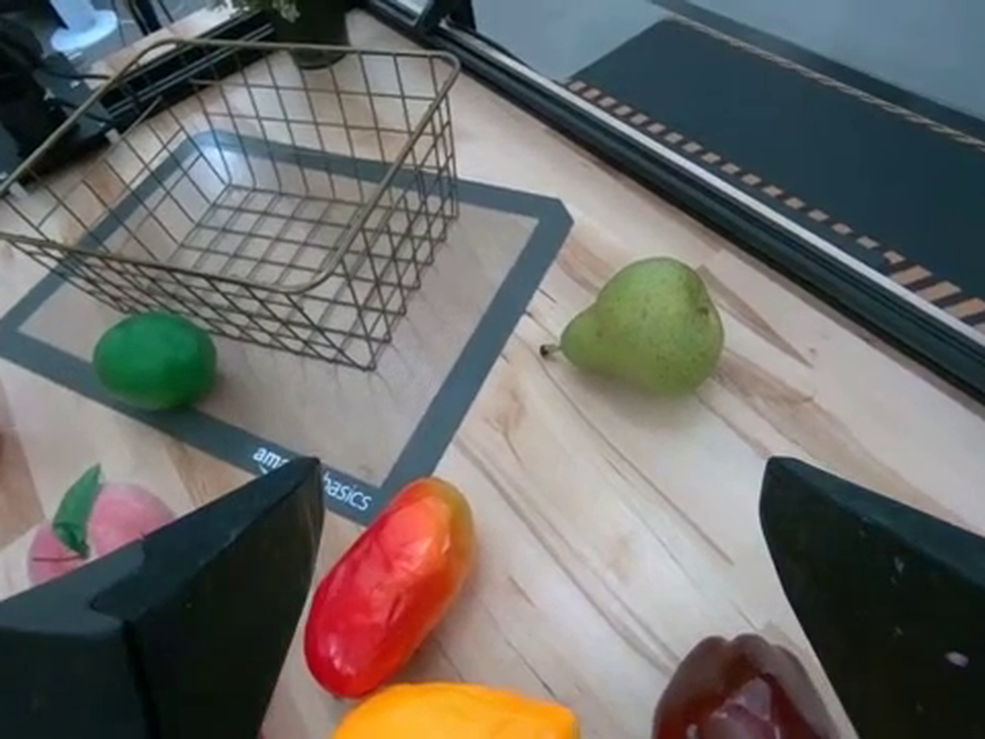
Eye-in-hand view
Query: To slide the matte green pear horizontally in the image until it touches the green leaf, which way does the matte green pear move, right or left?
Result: left
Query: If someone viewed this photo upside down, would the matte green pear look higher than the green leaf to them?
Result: no
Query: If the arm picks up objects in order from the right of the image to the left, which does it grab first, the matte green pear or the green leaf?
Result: the matte green pear
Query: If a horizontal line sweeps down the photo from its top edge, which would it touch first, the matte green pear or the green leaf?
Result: the matte green pear
